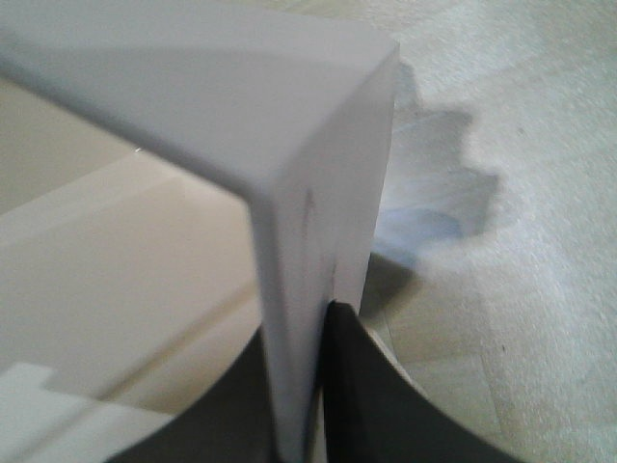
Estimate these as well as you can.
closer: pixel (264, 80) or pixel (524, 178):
pixel (264, 80)
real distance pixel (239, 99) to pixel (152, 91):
1.4 centimeters
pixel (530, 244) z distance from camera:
64.4 centimeters
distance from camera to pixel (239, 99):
8.2 centimeters
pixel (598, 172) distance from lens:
67.5 centimeters
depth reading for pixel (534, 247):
63.9 centimeters
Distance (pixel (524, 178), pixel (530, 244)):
8.8 centimeters
